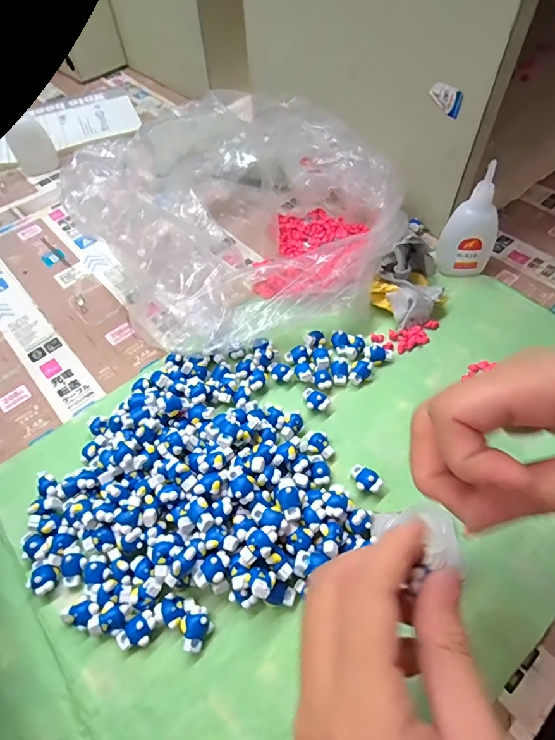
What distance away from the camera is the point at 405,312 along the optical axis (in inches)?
13.94

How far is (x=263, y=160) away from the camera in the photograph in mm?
433

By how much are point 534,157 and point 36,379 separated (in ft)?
1.848

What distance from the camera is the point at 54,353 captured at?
368 millimetres

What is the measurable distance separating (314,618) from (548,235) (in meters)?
0.419

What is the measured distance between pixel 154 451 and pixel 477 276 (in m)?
0.308

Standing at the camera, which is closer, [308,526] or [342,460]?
[308,526]

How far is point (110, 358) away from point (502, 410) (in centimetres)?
30.2

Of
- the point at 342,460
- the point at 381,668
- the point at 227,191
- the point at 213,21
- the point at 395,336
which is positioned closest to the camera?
the point at 381,668

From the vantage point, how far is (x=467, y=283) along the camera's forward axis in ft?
1.262

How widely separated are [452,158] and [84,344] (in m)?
0.360

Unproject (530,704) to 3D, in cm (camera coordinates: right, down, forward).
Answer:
(12.6, 16.8, 21.8)

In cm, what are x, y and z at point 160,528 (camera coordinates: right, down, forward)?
(-7.0, 9.5, 26.2)

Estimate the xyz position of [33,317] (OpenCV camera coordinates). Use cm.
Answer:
(-21.9, -4.7, 39.3)

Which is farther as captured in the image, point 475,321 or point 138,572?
point 475,321

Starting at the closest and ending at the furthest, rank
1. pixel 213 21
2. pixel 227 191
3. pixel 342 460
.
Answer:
pixel 342 460 → pixel 227 191 → pixel 213 21

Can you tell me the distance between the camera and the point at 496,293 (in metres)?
0.374

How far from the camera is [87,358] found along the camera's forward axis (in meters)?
0.363

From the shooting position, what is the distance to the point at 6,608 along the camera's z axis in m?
0.256

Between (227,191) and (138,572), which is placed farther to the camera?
(227,191)

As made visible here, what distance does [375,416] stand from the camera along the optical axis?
1.038ft

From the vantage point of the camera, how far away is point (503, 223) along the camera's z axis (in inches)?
17.02

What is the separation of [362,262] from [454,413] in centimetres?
21.8
